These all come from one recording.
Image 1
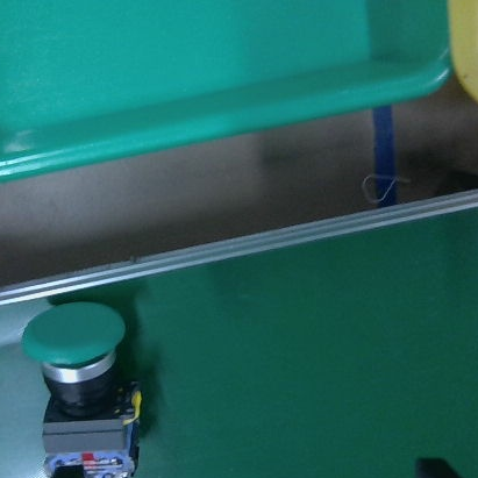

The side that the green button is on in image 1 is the left.
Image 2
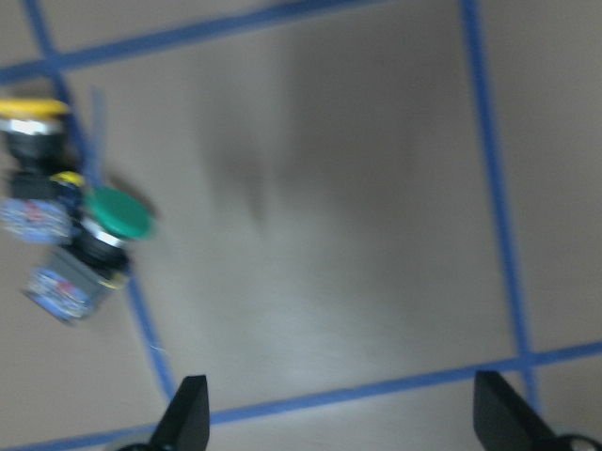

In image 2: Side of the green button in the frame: left.
